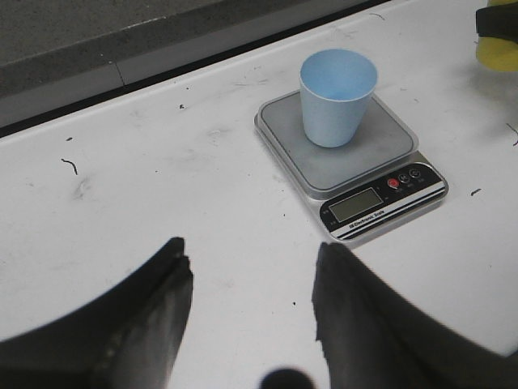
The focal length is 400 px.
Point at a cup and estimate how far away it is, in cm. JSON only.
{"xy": [338, 79], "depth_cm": 42.4}
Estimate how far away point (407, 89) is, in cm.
54.1
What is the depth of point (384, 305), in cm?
8.4
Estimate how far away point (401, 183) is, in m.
0.427
